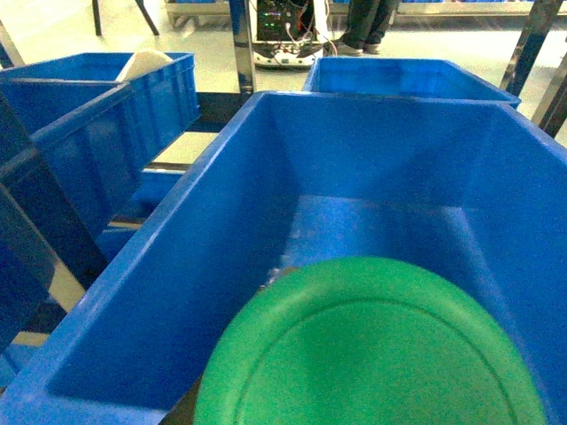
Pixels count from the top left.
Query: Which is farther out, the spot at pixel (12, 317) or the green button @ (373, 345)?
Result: The spot at pixel (12, 317)
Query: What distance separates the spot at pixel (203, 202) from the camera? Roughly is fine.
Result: Approx. 31 cm
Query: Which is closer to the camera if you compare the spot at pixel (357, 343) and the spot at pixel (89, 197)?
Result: The spot at pixel (357, 343)
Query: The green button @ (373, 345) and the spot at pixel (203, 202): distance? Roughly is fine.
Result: Approx. 25 cm
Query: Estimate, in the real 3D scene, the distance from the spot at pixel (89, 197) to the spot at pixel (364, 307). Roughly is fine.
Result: Approx. 49 cm
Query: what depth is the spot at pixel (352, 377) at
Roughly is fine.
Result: Approx. 8 cm
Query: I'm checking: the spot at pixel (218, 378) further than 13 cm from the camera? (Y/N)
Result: N
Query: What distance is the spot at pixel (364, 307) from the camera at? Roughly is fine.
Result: Approx. 8 cm
